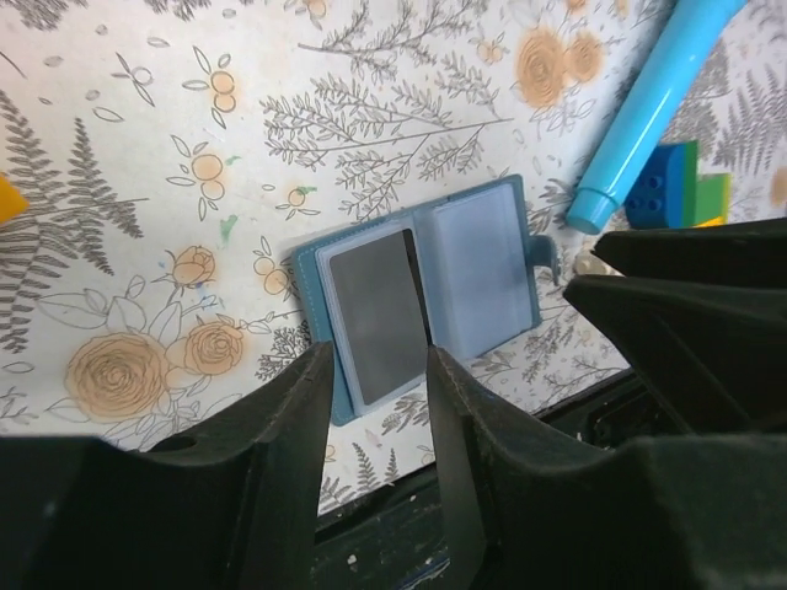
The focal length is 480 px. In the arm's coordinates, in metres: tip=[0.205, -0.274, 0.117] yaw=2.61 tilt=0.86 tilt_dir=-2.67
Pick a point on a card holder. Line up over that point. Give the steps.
Card holder: at (435, 273)
Where the gripper would land: (266, 302)
Offset right in the picture ≈ 0.093 m
Offset up in the picture ≈ 0.010 m
Picture right, in the arm's axes = (cos(yaw), sin(yaw)) = (cos(2.61), sin(2.61)) = (-0.862, 0.507)
Picture up, in the arm's axes = (-sin(yaw), cos(yaw)) = (-0.507, -0.862)
Move = offset right · picture right + offset up · picture up = 0.093 · (-0.862, 0.507) + 0.010 · (-0.507, -0.862) = (-0.085, 0.039) m
New position = tip + move = (0.205, -0.274) + (-0.085, 0.039) = (0.120, -0.235) m
Length of the move = √((-0.085)² + 0.039²) = 0.094 m
Lined up before moving (within 0.02 m)? 0.094 ≥ 0.02, so no
